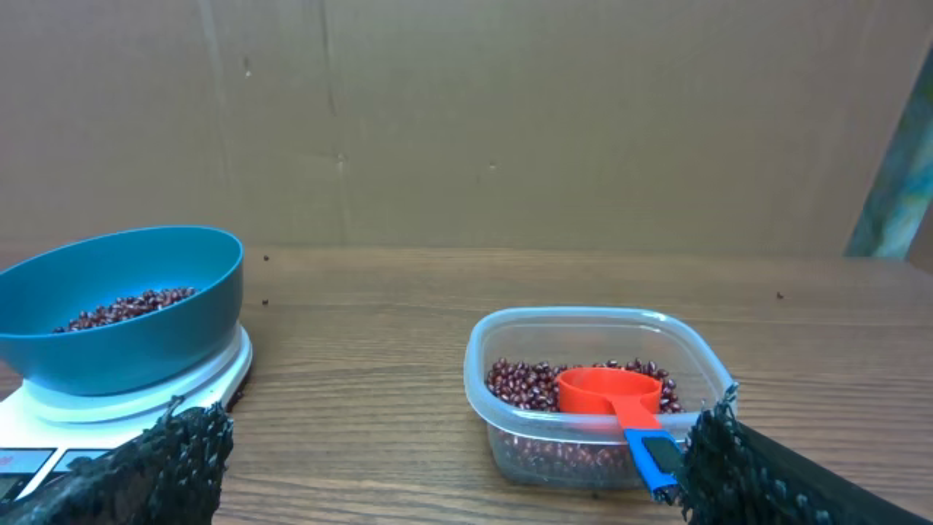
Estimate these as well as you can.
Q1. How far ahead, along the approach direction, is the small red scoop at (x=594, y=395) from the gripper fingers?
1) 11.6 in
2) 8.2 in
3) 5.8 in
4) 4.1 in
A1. 3

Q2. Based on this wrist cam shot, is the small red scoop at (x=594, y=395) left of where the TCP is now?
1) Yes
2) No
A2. 2

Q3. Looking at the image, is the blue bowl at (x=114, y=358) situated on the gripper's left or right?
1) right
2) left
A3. 2

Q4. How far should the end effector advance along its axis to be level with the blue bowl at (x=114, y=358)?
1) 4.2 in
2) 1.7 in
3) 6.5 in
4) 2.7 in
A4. 3

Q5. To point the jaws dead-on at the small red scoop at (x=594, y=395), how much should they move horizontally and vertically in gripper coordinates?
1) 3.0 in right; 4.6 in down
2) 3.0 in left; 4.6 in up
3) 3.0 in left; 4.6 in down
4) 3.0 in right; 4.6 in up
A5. 1

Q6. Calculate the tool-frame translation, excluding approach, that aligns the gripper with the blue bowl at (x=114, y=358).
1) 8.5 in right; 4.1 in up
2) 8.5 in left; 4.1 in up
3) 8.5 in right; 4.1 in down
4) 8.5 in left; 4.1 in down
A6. 4

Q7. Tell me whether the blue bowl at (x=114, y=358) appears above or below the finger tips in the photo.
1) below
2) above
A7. 2

